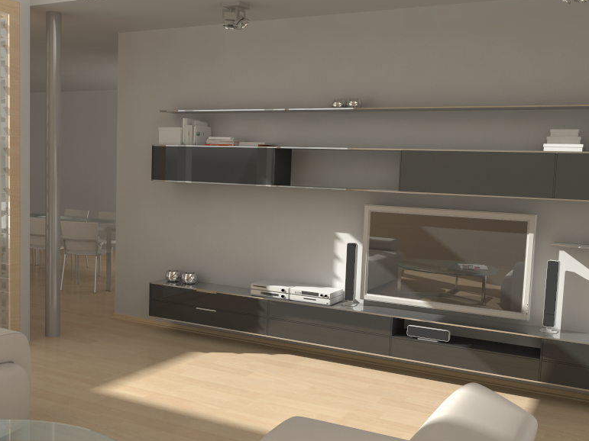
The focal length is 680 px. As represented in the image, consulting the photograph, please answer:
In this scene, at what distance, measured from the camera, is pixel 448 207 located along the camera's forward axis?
5008 millimetres

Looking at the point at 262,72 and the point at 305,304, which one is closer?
the point at 305,304

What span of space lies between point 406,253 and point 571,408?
1501 mm

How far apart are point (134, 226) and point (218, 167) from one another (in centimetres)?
128

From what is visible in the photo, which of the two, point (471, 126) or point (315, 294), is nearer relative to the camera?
point (471, 126)

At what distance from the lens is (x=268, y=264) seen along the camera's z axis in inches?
224

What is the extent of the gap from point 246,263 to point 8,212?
196cm

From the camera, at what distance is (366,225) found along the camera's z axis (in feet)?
17.0

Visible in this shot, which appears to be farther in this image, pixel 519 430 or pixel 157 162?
pixel 157 162

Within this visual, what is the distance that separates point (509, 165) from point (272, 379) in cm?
217

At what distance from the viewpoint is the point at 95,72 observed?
901 cm

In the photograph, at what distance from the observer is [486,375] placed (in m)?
4.95

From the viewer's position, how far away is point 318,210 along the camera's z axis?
17.9ft

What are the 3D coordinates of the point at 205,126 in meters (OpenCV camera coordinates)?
(-0.77, -0.81, 5.80)

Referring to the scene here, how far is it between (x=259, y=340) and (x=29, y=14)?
10.6 ft

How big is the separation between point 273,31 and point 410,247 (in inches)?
82.1

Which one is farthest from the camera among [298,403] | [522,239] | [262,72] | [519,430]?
[262,72]

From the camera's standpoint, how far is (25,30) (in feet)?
17.2

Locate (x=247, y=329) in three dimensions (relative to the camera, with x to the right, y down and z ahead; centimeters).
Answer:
(-38, 89, 547)

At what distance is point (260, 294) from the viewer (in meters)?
5.43

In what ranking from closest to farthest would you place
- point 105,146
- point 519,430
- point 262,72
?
point 519,430 → point 262,72 → point 105,146

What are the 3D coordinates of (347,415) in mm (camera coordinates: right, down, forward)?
(327, 1196, 4147)

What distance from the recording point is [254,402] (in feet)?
14.1
